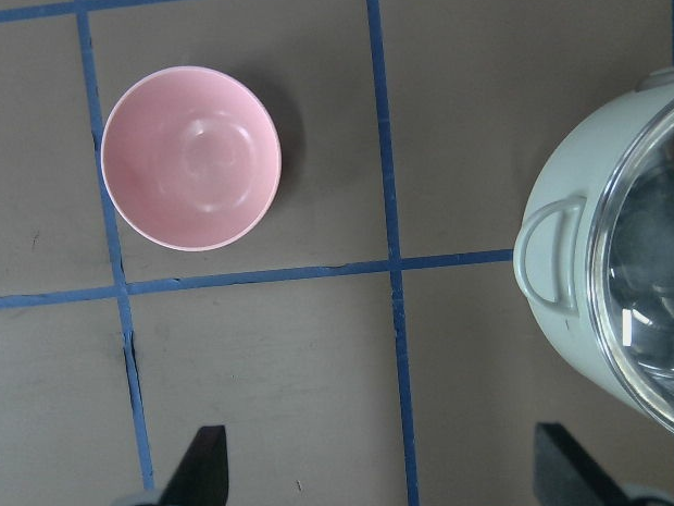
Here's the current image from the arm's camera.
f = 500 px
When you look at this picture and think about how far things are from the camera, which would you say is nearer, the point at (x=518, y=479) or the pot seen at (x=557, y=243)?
pot seen at (x=557, y=243)
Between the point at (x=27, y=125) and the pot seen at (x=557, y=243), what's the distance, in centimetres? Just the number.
43.3
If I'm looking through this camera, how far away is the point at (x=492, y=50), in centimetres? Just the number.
40.6
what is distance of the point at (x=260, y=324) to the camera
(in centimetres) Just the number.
44.1
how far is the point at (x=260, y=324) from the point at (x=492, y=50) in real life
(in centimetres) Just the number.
30.0
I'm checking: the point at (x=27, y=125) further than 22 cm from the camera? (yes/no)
Yes.
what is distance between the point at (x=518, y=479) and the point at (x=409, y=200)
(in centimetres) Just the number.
26.7
